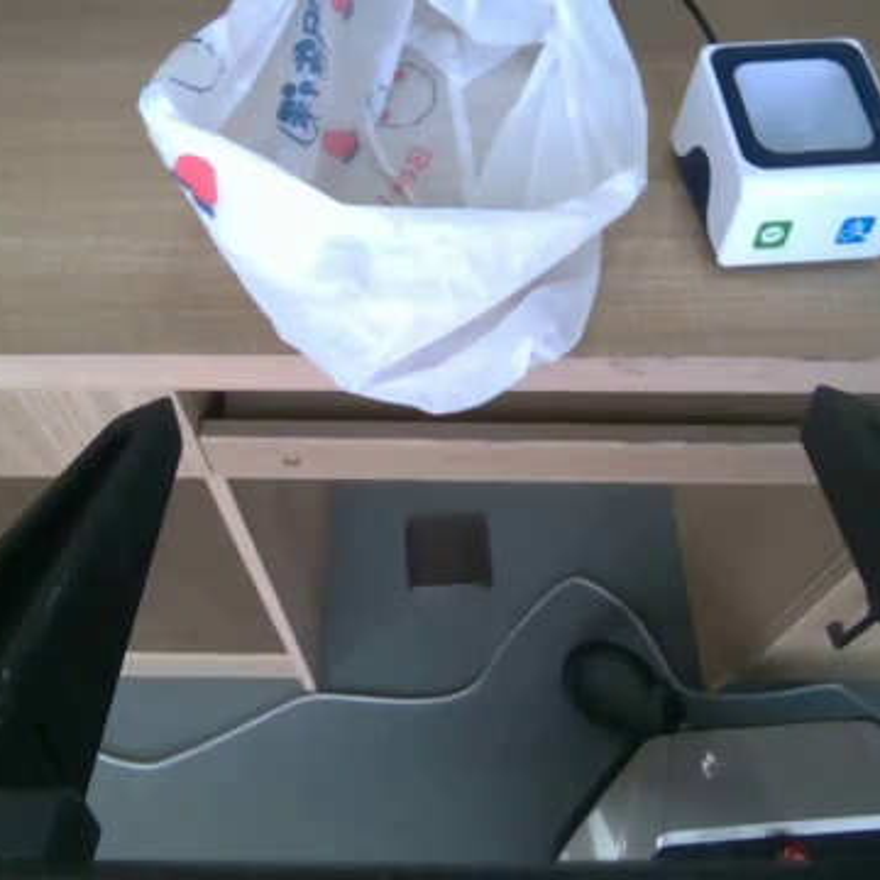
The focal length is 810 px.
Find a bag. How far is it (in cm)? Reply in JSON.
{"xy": [399, 138], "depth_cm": 50.1}
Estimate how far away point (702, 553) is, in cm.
103.1
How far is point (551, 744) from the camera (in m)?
0.98
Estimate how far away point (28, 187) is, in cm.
48.4
